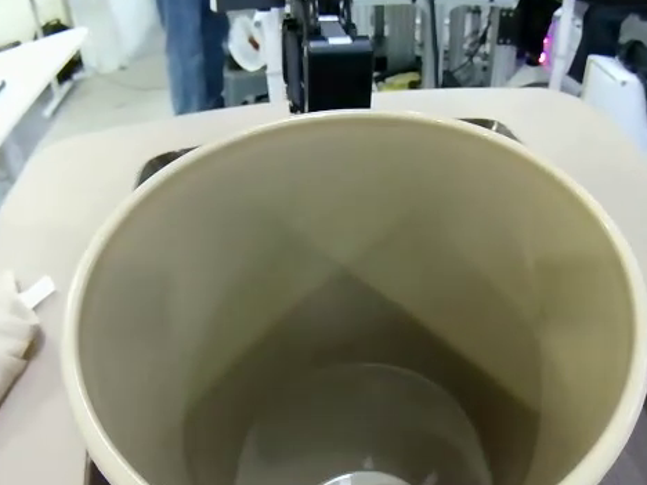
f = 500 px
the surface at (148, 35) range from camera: 330.3 cm
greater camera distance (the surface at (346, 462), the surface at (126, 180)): The surface at (126, 180)
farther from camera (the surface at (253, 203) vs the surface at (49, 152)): The surface at (49, 152)
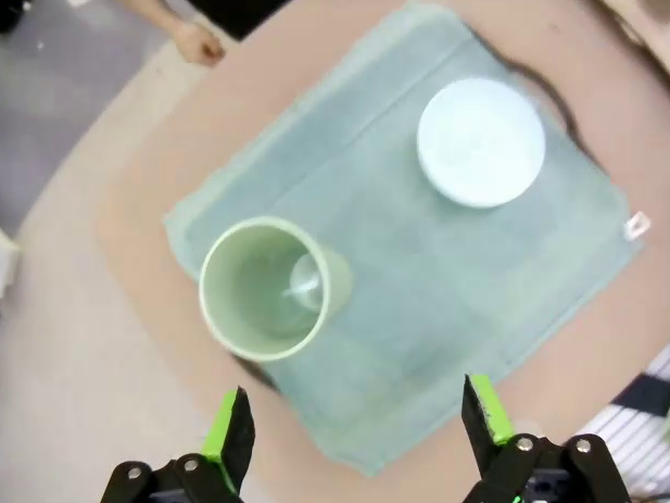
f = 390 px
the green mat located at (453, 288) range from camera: 36.7 cm
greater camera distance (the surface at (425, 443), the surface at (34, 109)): The surface at (34, 109)
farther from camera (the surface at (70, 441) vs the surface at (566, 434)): The surface at (70, 441)
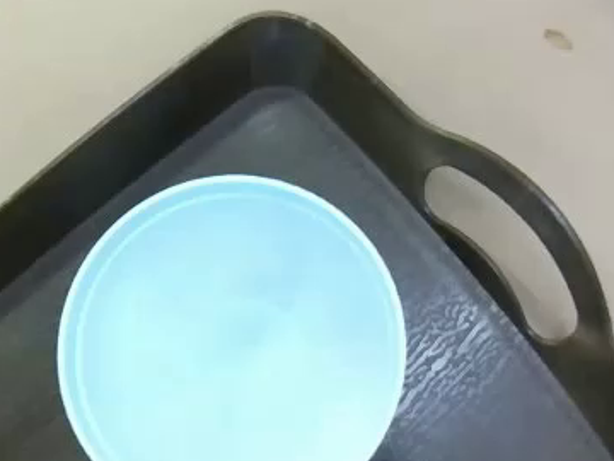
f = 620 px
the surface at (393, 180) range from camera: 25.5 cm
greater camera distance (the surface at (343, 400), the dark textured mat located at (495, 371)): The dark textured mat located at (495, 371)
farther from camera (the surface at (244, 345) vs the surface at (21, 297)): The surface at (21, 297)
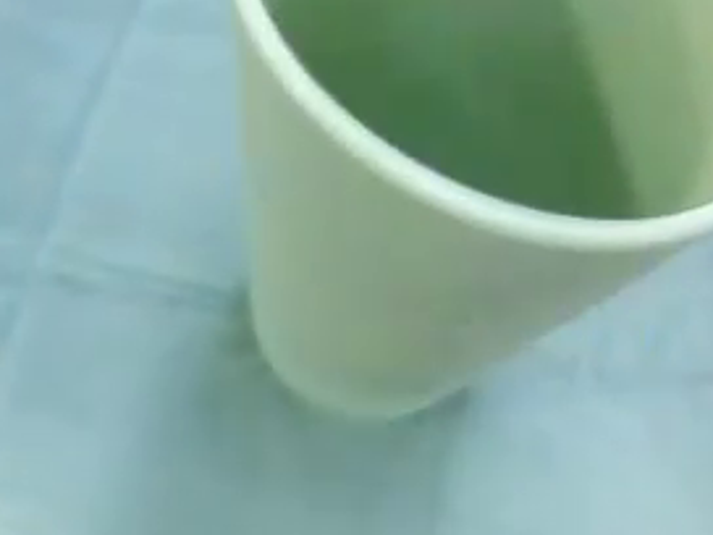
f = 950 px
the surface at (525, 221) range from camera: 10.6 cm
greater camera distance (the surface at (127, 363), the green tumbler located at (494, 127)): The surface at (127, 363)
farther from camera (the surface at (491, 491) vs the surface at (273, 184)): The surface at (491, 491)
